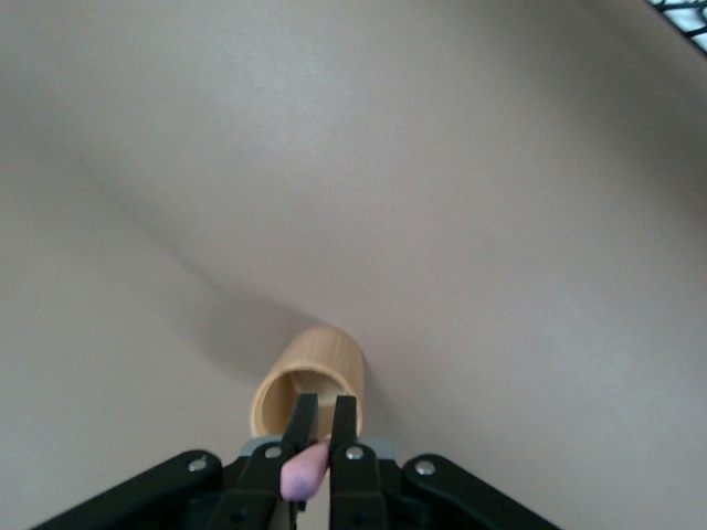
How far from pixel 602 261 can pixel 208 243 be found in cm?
38.1

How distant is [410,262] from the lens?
1.352 feet

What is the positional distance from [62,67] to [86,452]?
14.98 inches

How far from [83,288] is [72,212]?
0.247ft

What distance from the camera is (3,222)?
0.415 meters

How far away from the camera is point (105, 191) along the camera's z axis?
1.346 feet

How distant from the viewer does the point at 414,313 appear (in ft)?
1.367

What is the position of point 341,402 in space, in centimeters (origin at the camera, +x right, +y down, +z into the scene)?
(-0.5, 4.8, 15.2)

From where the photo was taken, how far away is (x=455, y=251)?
41.1 centimetres

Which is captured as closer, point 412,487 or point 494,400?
point 412,487

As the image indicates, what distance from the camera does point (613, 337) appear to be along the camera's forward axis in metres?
0.416

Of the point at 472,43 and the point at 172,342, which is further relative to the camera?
the point at 172,342

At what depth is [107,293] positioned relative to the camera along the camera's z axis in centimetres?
41.9

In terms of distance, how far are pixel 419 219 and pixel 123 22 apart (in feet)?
1.094

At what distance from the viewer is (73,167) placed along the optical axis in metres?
0.409

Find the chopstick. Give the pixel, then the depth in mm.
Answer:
[305, 470], 110 mm

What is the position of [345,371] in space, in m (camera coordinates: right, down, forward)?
(-0.008, 0.079, 0.322)

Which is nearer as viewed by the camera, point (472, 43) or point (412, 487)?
point (412, 487)

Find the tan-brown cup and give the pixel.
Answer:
[314,370]
